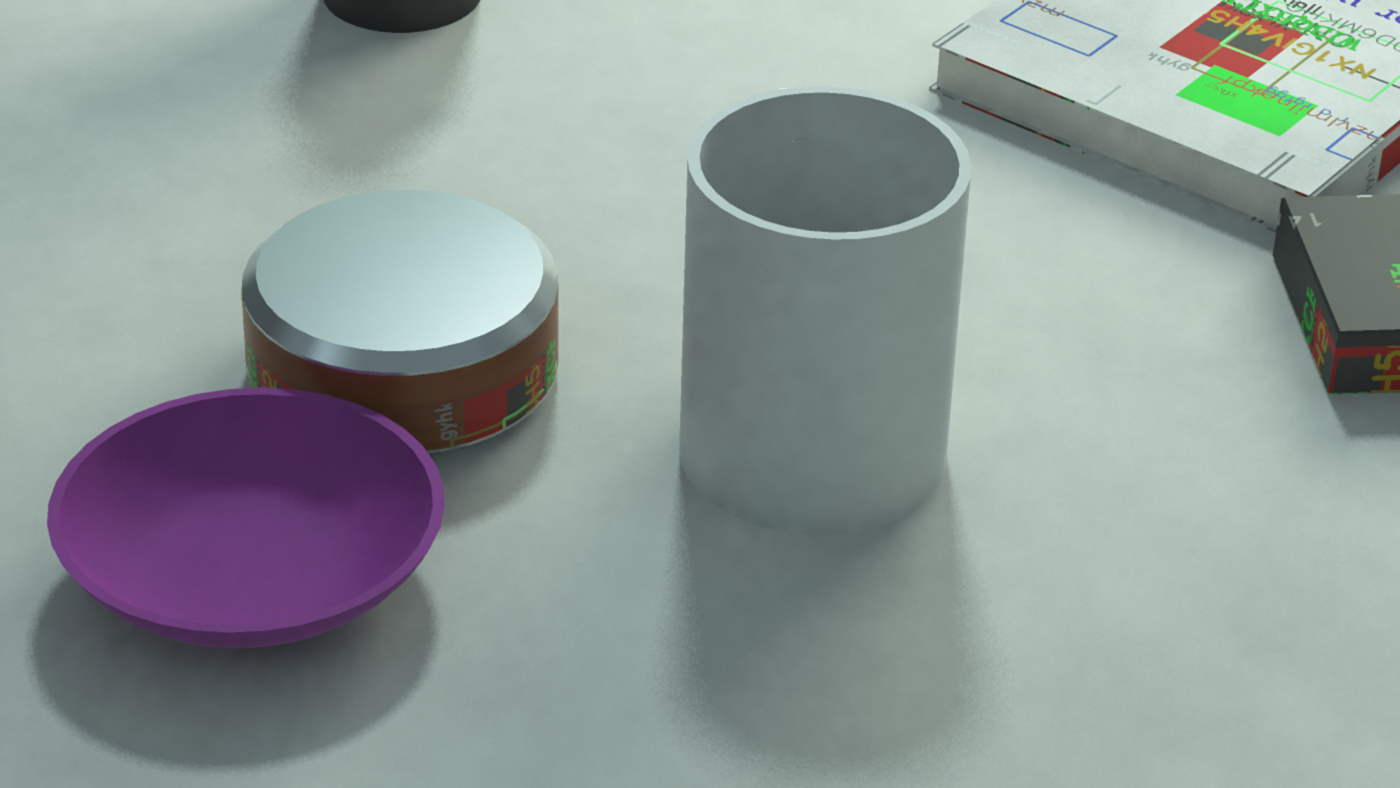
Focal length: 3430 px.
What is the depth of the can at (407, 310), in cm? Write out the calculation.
Actual size ≈ 8.8 cm
Edges: (253, 252), (557, 367)
Size in the image = √((557 - 253)² + (367 - 252)²) = 325 px
Distance = focal length × actual size / size in the image = 3430 × 8.8 / 325 = 92.9 cm
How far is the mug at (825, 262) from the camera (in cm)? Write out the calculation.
Actual size ≈ 11.6 cm
Edges: (817, 534), (831, 87)
Size in the image = √((831 - 817)² + (534 - 87)²) = 447 px
Distance = focal length × actual size / size in the image = 3430 × 11.6 / 447 = 89.0 cm
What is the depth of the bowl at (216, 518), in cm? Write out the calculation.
Actual size ≈ 9.7 cm
Edges: (47, 518), (441, 518)
Size in the image = 441 - 47 = 394 px
Distance = focal length × actual size / size in the image = 3430 × 9.7 / 394 = 84.4 cm
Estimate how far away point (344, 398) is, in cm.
89.5
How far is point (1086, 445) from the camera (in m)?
0.922
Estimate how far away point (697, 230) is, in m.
0.858
